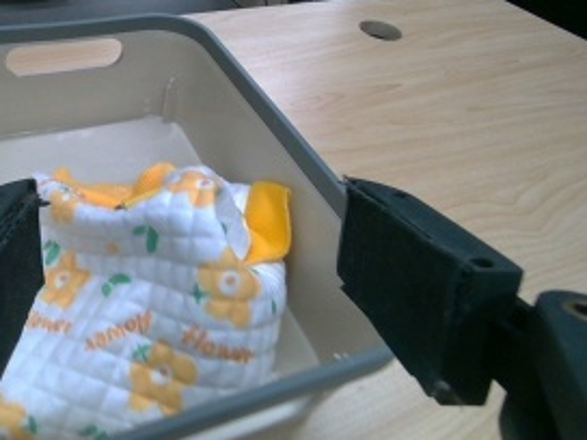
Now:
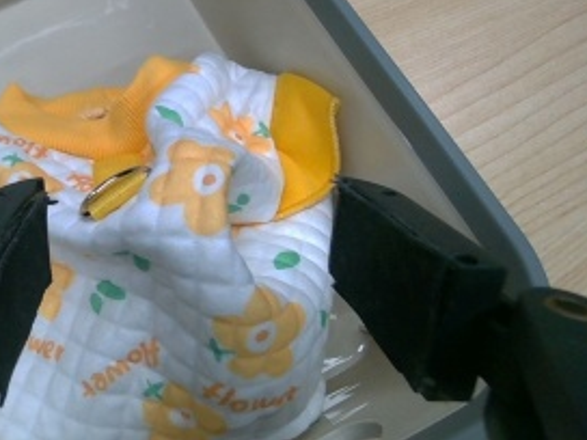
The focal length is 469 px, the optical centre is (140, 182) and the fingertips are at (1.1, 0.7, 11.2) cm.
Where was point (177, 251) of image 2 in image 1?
[181, 217]
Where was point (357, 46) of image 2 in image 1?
[300, 151]
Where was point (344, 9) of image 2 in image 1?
[295, 134]
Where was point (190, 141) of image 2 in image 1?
[195, 171]
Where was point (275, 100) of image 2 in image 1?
[248, 197]
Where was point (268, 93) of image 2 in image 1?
[244, 193]
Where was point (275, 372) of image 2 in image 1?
[236, 321]
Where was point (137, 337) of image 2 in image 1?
[135, 308]
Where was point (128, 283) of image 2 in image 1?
[136, 270]
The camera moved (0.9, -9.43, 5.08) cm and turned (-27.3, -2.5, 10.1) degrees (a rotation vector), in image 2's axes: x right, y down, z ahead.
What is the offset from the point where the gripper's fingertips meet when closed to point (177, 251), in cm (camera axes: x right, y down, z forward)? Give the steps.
In image 1: (181, 217)
Lens distortion: small
With the camera's turn undone = (181, 217) rotated by (27.3, 2.5, -10.1) degrees = (191, -28)
Disparity in y = -28 - 251 = -279 px
Pixels from centre = -28 - 182 = -210 px
Depth = (focal length · move down - pixels from centre · move ahead) / disparity = (469 · (-9.43) - (-210) · 5.08) / (-279) = (-4422.67 - (-1066.8)) / (-279) = -3355.87 / (-279) = 12.0 cm
Right of the camera = (x - centre x) · depth / focal length = (177 - 140) · 12.0 / 469 = 0.9 cm
Down from the camera = (y - centre y) · depth / focal length = (251 - 182) · 12.0 / 469 = 1.8 cm
From the fingertips = (right, down, depth) - fingertips = (0.9, 1.8, 12.0) - (1.1, 0.7, 11.2) = (-0.2, 1.1, 0.8) cm
Would closing now pinch that exact spot? maybe
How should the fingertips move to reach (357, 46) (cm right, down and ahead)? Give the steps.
In image 1: (300, 151)
Lens distortion: small
With the camera's turn undone = (300, 151) rotated by (27.3, 2.5, -10.1) degrees = (323, -141)
Disparity in y = -141 - 46 = -187 px
Pixels from centre = -141 - 182 = -323 px
Depth = (focal length · move down - pixels from centre · move ahead) / disparity = (469 · (-9.43) - (-323) · 5.08) / (-187) = (-4422.67 - (-1640.84)) / (-187) = -2781.83 / (-187) = 14.9 cm
Right of the camera = (x - centre x) · depth / focal length = (357 - 140) · 14.9 / 469 = 6.9 cm
Down from the camera = (y - centre y) · depth / focal length = (46 - 182) · 14.9 / 469 = -4.3 cm
From the fingertips = (right, down, depth) - fingertips = (6.9, -4.3, 14.9) - (1.1, 0.7, 11.2) = (5.8, -5.0, 3.7) cm
Would closing now pinch that exact spot? no
